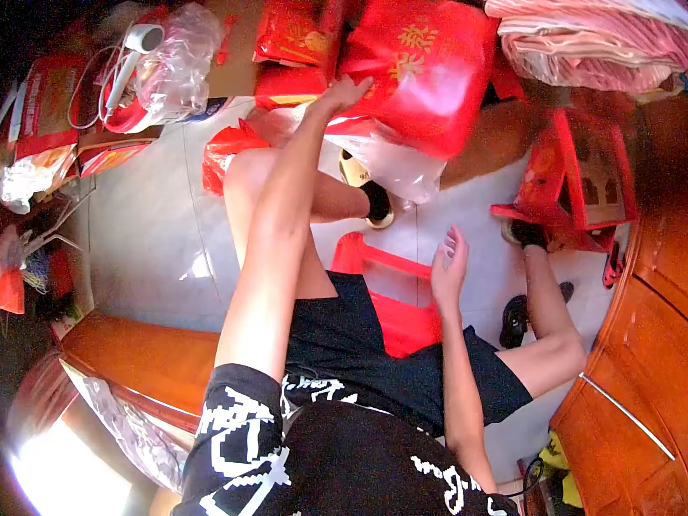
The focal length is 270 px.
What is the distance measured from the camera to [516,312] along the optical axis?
0.851m

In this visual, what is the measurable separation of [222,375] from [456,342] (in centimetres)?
40.9

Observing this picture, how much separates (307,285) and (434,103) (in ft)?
1.311

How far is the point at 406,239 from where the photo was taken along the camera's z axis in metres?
0.840

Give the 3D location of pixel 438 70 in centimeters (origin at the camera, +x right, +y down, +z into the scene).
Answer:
(16.6, -36.2, 39.1)

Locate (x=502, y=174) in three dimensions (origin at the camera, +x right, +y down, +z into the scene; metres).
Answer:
(0.511, -0.283, 0.731)

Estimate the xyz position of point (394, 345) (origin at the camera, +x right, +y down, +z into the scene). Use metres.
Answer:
(0.111, 0.198, 0.571)

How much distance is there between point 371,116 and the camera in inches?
17.90

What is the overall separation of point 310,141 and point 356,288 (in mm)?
302

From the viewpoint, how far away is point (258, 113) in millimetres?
721

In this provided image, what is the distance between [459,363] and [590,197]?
1.845ft

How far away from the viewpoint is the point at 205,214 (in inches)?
36.62

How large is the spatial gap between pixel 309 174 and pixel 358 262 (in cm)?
44.7

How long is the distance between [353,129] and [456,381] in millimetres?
543

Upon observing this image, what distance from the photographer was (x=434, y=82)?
0.399 metres

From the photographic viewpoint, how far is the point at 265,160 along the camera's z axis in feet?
1.007

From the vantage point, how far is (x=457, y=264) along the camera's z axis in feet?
1.600

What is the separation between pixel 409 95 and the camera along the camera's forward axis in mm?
415
